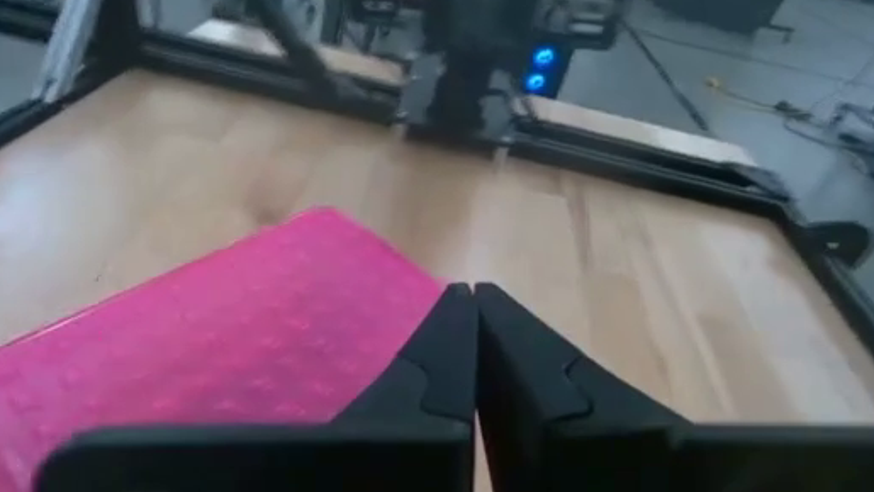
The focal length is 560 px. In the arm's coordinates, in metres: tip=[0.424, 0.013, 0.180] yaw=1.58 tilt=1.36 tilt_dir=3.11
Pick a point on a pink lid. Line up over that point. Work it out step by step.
Pink lid: pixel (204, 346)
Where the gripper would land: below the image
Gap right in the image ≈ -0.083 m
Gap up in the image ≈ 0.093 m
Image right, in the arm's axes = (cos(yaw), sin(yaw)) = (cos(1.58), sin(1.58)) = (-0.009, 1.000)
Image up, in the arm's axes = (-sin(yaw), cos(yaw)) = (-1.000, -0.009)
Move = gap right × image right + gap up × image up = -0.083 × (-0.009, 1.000) + 0.093 × (-1.000, -0.009) = (-0.092, -0.084) m
Target = tip + move = (0.424, 0.013) + (-0.092, -0.084) = (0.332, -0.071) m
Length of the move = √((-0.092)² + (-0.084)²) = 0.125 m
Already lined up (within 0.02 m)? 0.125 ≥ 0.02, so no
